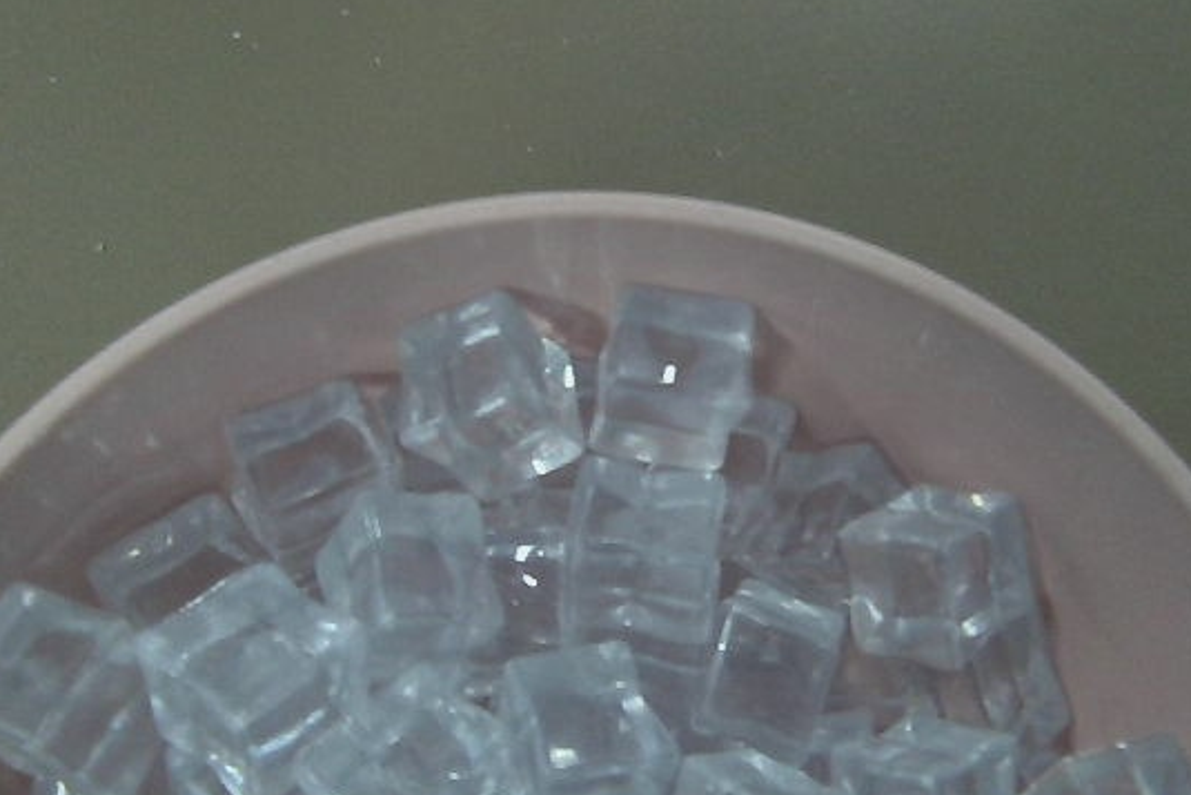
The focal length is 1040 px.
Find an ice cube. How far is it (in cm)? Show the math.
Pixel: (488, 410)
Endpoints: (453, 308), (516, 489)
Span in pixels = √((516 - 453)² + (489 - 308)²) = 192 px
True span ≈ 3.0 cm
Depth = focal length · true span / span in pixels = 1040 · 3.0 / 192 = 16.2 cm
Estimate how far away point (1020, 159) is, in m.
0.250
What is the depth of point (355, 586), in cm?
15.9
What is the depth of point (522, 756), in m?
0.162
